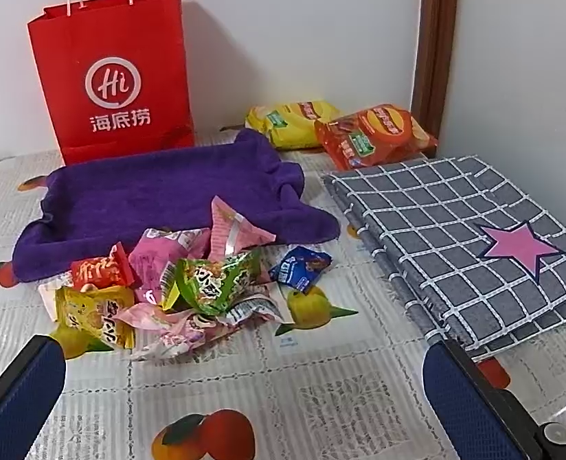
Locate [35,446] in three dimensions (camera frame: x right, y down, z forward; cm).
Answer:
(-20.6, 18.9, 28.1)

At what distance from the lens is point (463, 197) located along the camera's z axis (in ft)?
1.84

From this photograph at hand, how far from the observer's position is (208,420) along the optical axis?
1.055ft

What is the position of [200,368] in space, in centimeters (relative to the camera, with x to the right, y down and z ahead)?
(-7.2, 12.5, 36.1)

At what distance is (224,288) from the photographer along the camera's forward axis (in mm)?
386

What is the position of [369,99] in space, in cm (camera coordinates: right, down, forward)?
(18.4, -26.8, 83.8)

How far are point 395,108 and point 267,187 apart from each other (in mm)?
278

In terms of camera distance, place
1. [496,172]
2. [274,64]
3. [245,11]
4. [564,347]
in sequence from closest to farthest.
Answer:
[564,347], [496,172], [245,11], [274,64]

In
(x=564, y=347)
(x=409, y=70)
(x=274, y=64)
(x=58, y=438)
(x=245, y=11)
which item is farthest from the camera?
(x=409, y=70)

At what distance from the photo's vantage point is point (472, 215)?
0.53m

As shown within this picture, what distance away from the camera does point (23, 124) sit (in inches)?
26.40

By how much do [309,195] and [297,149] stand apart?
14.5cm

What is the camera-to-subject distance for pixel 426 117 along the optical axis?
0.85 metres

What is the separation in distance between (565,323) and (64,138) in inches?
29.66

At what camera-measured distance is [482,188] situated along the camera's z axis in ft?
1.90

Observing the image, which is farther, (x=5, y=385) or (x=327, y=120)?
(x=327, y=120)

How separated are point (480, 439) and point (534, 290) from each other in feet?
1.29

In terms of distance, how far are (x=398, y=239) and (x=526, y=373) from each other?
0.21 m

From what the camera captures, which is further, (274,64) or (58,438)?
(274,64)

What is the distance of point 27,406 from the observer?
8.0 centimetres

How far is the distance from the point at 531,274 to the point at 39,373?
0.47 meters

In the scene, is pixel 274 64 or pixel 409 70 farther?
pixel 409 70

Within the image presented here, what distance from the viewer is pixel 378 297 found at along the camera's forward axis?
444 mm
